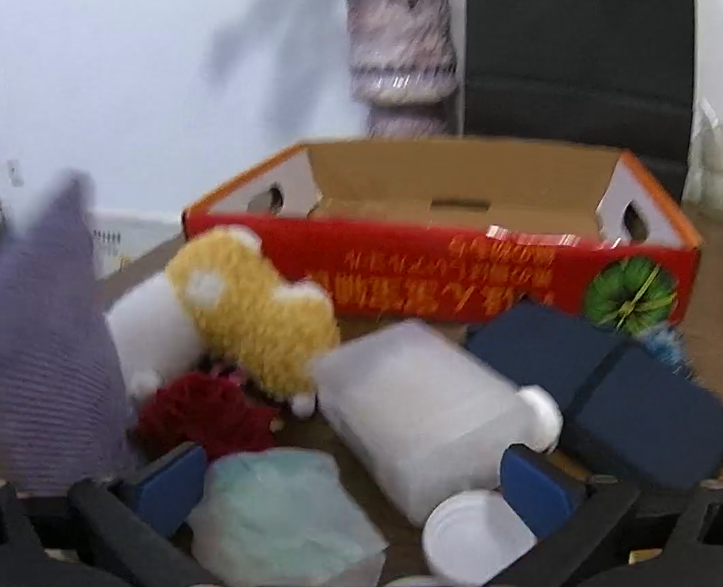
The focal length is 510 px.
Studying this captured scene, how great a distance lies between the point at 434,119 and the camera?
0.581 meters

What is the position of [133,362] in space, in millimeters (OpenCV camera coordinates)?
(-107, 31, 220)

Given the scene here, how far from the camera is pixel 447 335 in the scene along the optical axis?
303 mm

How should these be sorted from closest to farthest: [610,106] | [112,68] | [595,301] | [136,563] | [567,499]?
1. [136,563]
2. [567,499]
3. [595,301]
4. [610,106]
5. [112,68]

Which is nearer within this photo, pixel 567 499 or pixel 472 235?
pixel 567 499

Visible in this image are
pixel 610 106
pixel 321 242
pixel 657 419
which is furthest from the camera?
pixel 610 106

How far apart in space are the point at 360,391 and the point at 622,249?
0.532 ft

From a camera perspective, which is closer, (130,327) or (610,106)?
(130,327)

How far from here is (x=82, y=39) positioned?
0.895 meters

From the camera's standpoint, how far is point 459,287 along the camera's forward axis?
11.50 inches

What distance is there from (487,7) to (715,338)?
1.305 feet

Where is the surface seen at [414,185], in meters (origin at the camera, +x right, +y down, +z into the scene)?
(0.053, -0.108, 0.498)

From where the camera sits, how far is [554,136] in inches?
19.70

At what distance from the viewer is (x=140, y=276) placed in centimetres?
42.1

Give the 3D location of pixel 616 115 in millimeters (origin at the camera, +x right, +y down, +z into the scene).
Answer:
(262, -188, 455)

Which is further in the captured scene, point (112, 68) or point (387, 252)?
point (112, 68)

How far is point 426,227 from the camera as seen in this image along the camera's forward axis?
280mm

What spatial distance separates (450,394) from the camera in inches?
7.75

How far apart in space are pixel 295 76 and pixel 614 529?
2.556ft

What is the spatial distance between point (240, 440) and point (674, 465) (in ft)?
0.601

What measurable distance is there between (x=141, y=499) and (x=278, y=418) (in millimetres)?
159

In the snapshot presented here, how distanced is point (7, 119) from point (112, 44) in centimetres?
60.2

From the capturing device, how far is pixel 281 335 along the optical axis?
0.774 feet
